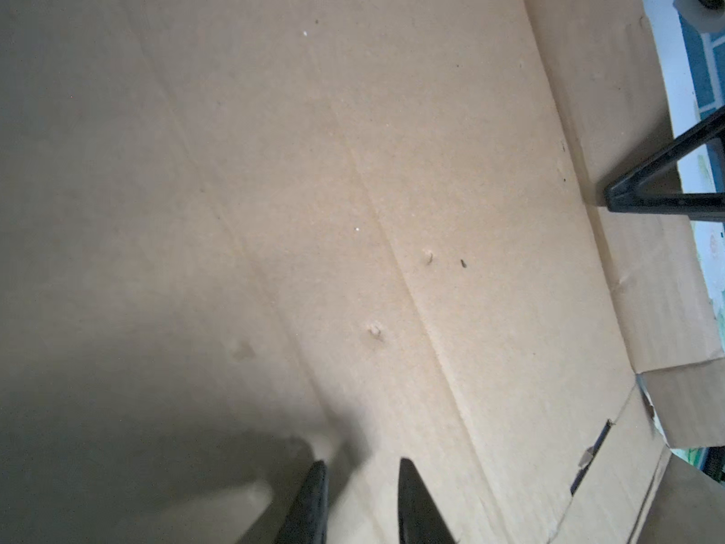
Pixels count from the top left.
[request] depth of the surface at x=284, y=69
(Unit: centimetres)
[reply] About 10.4 cm.
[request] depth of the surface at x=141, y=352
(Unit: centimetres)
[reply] About 7.5 cm.
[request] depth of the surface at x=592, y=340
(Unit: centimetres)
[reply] About 19.1 cm.
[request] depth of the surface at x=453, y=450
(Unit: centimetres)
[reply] About 12.1 cm.
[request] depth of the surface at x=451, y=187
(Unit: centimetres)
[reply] About 13.9 cm.
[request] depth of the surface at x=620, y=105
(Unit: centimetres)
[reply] About 19.5 cm.
